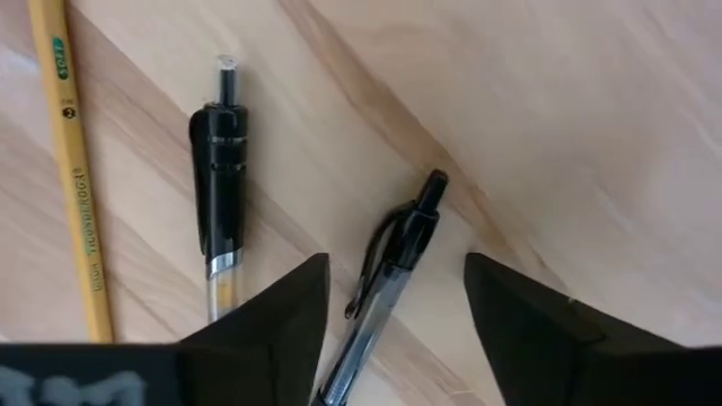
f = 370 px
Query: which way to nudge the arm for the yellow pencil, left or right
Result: Left
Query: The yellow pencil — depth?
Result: Around 8.1 cm
